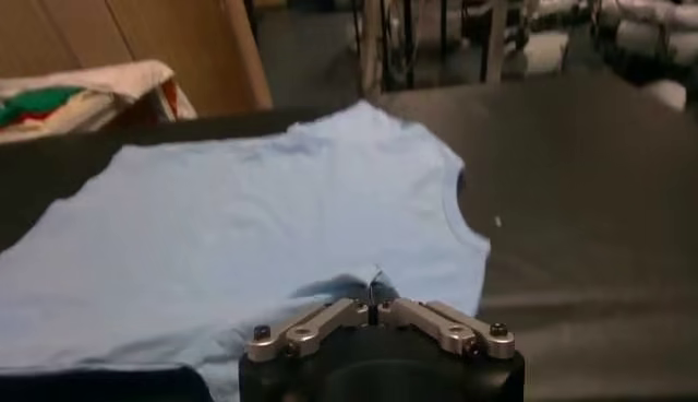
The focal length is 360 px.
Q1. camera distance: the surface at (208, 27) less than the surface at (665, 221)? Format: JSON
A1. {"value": false}

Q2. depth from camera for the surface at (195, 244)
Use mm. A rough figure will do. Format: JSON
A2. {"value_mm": 474}

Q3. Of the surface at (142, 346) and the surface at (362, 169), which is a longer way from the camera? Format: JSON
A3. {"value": "surface at (362, 169)"}

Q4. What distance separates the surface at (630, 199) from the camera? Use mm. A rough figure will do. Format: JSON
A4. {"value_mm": 445}

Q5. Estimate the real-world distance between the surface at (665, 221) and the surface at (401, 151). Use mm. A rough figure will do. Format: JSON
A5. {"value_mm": 350}

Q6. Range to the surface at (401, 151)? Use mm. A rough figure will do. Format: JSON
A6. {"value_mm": 592}

